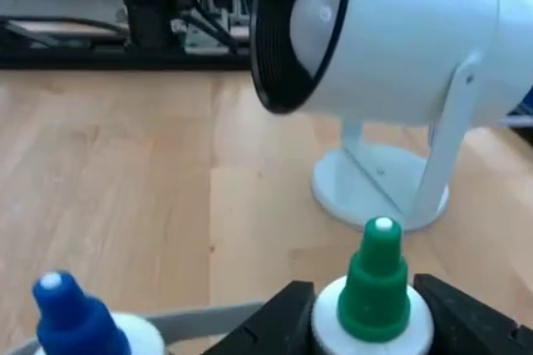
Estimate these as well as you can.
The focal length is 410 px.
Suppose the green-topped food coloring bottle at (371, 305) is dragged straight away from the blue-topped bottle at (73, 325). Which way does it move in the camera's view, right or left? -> Right.
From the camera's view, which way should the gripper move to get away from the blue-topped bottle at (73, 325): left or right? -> Right.
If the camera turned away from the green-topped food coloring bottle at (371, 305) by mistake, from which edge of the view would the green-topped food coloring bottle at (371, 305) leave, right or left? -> Right.
